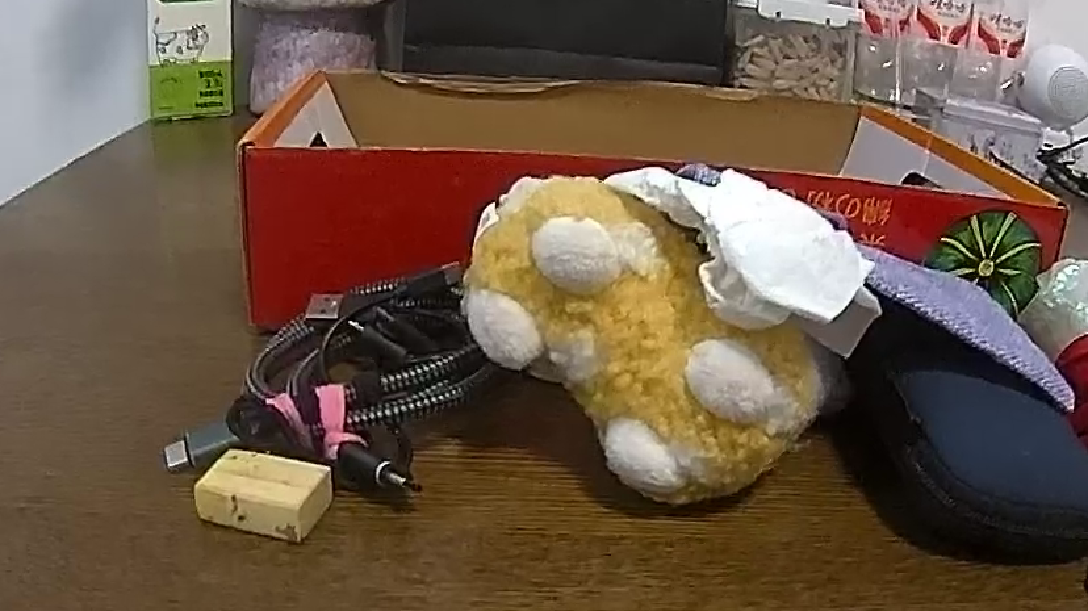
1. To drag the white speaker across to the plush toy, does it go up or down in the image?
Down.
2. which way must the yellow eraser travel sideways to end up centred in the photo?
Right.
3. which way does the yellow eraser move in the image to get to the plush toy, up or down?
Up.
